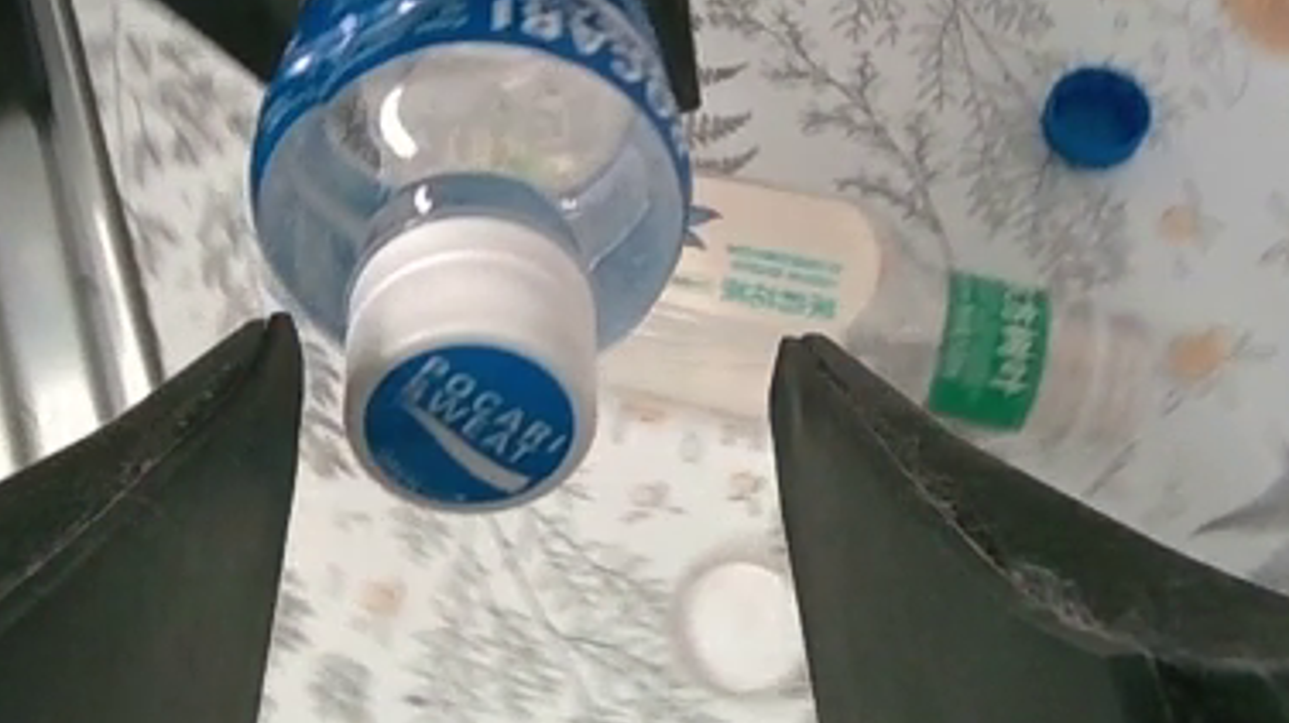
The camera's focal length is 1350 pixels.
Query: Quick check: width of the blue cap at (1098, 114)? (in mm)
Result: It's about 32 millimetres across.
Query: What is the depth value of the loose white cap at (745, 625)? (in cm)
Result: Looks like 37.6 centimetres.
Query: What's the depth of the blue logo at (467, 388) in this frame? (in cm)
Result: Looks like 15.2 centimetres.
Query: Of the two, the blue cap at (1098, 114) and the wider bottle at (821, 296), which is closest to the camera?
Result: That would be the wider bottle.
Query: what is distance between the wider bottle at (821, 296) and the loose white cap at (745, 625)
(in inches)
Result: About 3.9 inches, straight-line.
